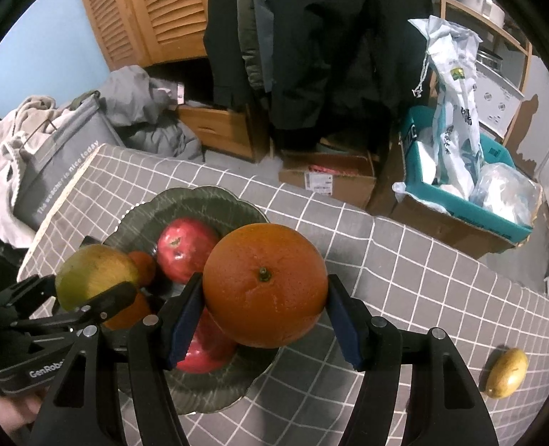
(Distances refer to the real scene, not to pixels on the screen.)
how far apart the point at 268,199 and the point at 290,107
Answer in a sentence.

The distance is about 23.4cm.

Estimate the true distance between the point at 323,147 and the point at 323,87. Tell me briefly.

33.5cm or so.

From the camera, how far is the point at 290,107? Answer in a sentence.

I'd estimate 38.5cm.

